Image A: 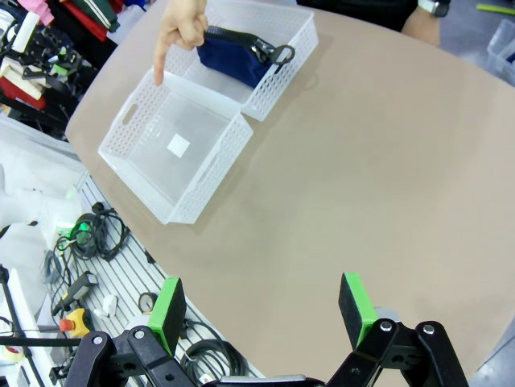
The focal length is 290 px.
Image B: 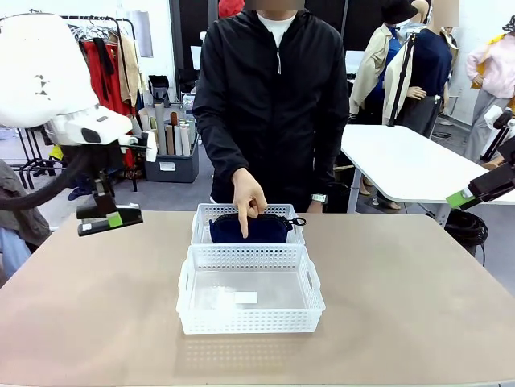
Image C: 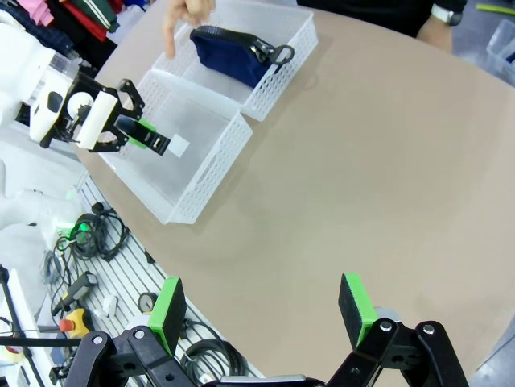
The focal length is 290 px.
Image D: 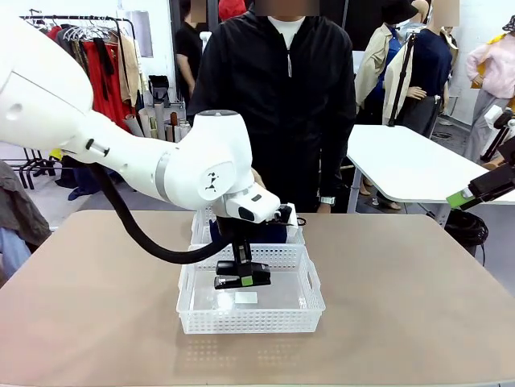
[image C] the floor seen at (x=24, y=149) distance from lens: 1452 millimetres
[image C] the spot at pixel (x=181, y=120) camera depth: 575 millimetres
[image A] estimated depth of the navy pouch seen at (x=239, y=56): 474 millimetres
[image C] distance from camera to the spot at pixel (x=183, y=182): 531 millimetres
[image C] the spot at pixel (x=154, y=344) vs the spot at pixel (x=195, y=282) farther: the spot at pixel (x=195, y=282)
